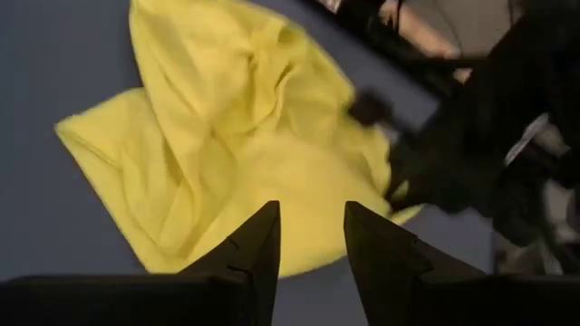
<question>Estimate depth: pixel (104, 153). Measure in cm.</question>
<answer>26.3 cm.</answer>
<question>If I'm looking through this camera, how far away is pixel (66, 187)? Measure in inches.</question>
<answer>9.8 in.</answer>
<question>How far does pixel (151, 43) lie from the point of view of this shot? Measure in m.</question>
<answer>0.294 m.</answer>
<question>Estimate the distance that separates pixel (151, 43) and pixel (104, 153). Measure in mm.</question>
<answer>119 mm.</answer>
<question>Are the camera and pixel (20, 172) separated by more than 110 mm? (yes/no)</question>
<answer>Yes.</answer>
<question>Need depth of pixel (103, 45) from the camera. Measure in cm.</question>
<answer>30.4 cm.</answer>
